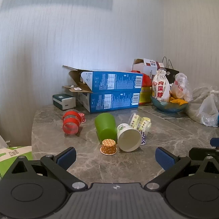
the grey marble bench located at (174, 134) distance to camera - 44 cm
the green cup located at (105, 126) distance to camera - 37 cm
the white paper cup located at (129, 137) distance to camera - 34 cm
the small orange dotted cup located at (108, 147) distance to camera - 33 cm
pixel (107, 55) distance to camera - 83 cm
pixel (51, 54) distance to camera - 64 cm
